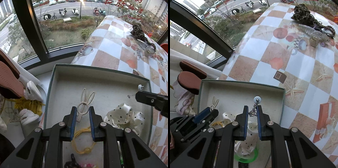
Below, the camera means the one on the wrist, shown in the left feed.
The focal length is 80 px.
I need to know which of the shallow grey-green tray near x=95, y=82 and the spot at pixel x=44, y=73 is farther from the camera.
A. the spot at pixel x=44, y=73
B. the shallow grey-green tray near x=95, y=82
A
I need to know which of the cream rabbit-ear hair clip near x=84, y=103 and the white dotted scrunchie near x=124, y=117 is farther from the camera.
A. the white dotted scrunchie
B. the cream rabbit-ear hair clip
B
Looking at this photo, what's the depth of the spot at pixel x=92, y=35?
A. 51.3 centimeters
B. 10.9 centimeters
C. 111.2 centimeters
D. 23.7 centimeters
D
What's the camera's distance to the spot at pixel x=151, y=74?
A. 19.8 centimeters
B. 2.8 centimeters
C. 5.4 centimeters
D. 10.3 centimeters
A
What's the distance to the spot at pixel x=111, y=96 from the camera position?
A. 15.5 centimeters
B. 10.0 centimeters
A
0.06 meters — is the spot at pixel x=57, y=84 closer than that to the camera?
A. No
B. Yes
A
